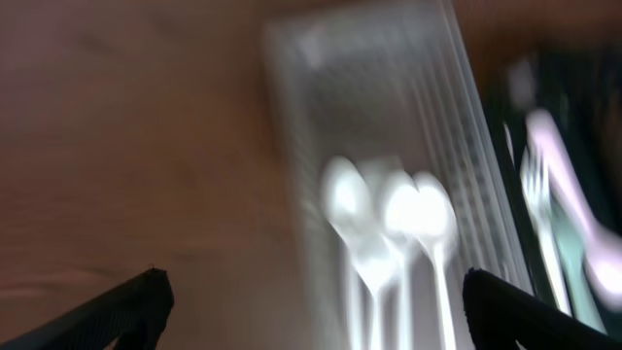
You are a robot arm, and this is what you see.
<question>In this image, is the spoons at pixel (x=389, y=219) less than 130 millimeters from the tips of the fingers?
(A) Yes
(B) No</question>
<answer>B</answer>
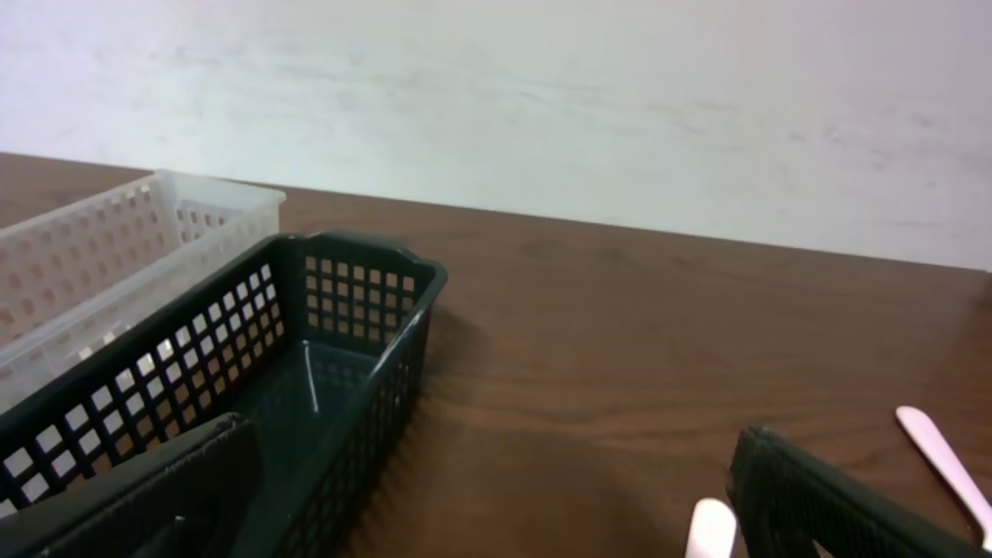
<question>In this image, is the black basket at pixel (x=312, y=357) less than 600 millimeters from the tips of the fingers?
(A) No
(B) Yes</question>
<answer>B</answer>
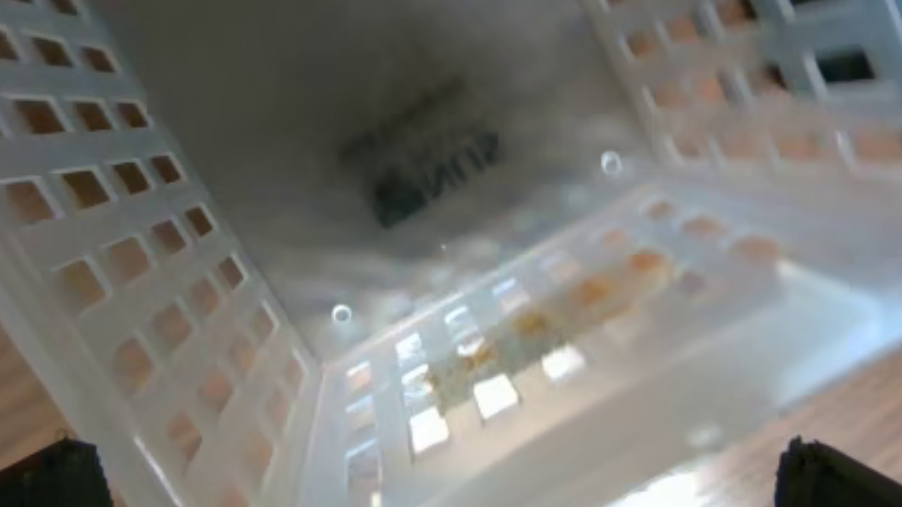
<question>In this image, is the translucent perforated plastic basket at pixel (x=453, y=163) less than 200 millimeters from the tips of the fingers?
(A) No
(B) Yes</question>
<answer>B</answer>
